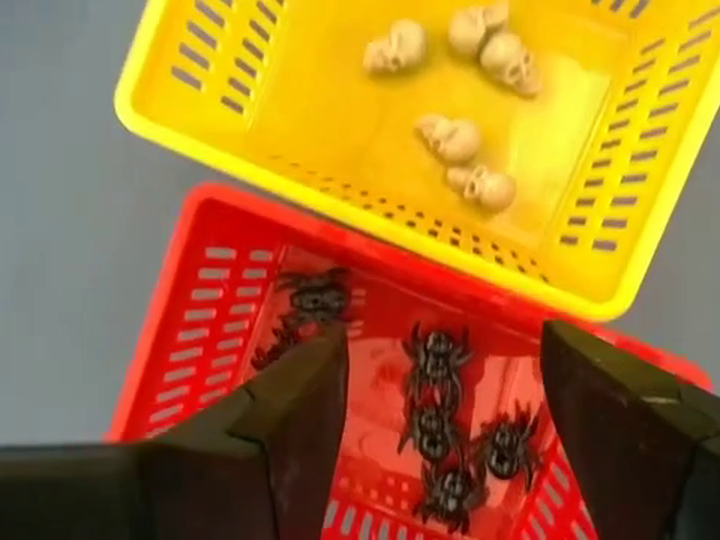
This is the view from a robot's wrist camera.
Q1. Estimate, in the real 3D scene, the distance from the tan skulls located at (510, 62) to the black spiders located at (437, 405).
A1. Around 5.0 inches

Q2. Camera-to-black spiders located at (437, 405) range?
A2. Around 7.4 inches

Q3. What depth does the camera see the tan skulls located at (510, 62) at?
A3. Around 6.5 inches

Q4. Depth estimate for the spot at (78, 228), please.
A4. Around 8.4 inches

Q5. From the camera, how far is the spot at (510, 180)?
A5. Around 6.6 inches

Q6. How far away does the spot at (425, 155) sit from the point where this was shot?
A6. Around 7.2 inches

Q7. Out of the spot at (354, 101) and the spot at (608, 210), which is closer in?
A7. The spot at (608, 210)

